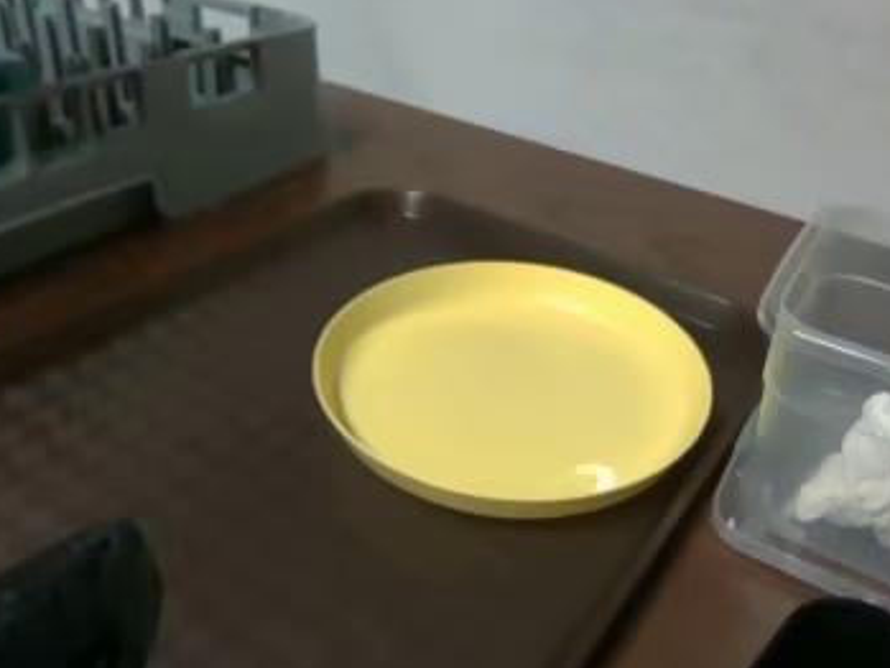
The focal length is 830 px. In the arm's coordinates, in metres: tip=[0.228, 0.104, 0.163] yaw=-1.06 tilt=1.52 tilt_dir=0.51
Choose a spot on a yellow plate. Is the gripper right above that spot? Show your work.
Yellow plate: pixel (513, 378)
Spot straight below the gripper: below the image
Error right in the image ~ -0.008 m
Error up in the image ~ 0.269 m
Image right, in the arm's axes = (cos(yaw), sin(yaw)) = (cos(-1.06), sin(-1.06)) = (0.489, -0.872)
Image up, in the arm's axes = (-sin(yaw), cos(yaw)) = (0.872, 0.489)
Move = error right * image right + error up * image up = -0.008 * (0.489, -0.872) + 0.269 * (0.872, 0.489) = (0.231, 0.139) m
Goal = tip + move = (0.228, 0.104) + (0.231, 0.139) = (0.459, 0.243) m
Distance to move = sqrt(0.231**2 + 0.139**2) = 0.270 m
Lined up (within 0.02 m)? 0.270 >= 0.02, so no
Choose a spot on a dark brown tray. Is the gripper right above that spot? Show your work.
Dark brown tray: pixel (123, 490)
Spot straight below the gripper: below the image
Error right in the image ~ -0.158 m
Error up in the image ~ 0.179 m
Image right, in the arm's axes = (cos(yaw), sin(yaw)) = (cos(-1.06), sin(-1.06)) = (0.489, -0.872)
Image up, in the arm's axes = (-sin(yaw), cos(yaw)) = (0.872, 0.489)
Move = error right * image right + error up * image up = -0.158 * (0.489, -0.872) + 0.179 * (0.872, 0.489) = (0.079, 0.225) m
Goal = tip + move = (0.228, 0.104) + (0.079, 0.225) = (0.307, 0.329) m
Distance to move = sqrt(0.079**2 + 0.225**2) = 0.238 m
Lined up (within 0.02 m)? 0.238 >= 0.02, so no
